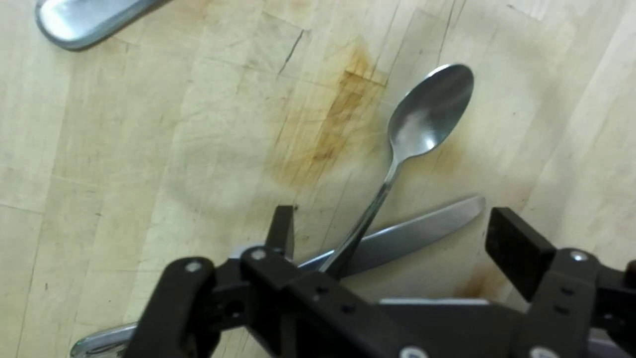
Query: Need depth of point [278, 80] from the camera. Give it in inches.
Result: 7.0 inches
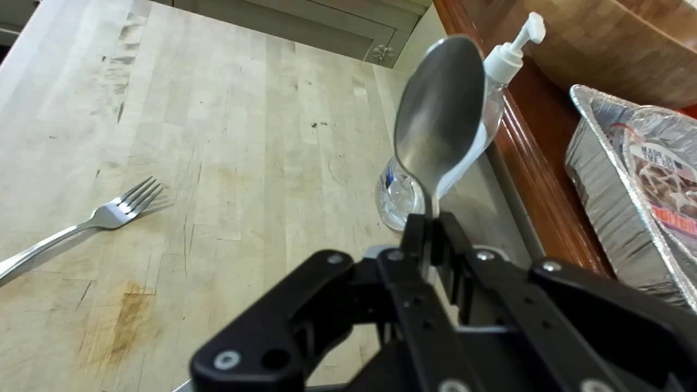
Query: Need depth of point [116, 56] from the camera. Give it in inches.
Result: 19.0 inches
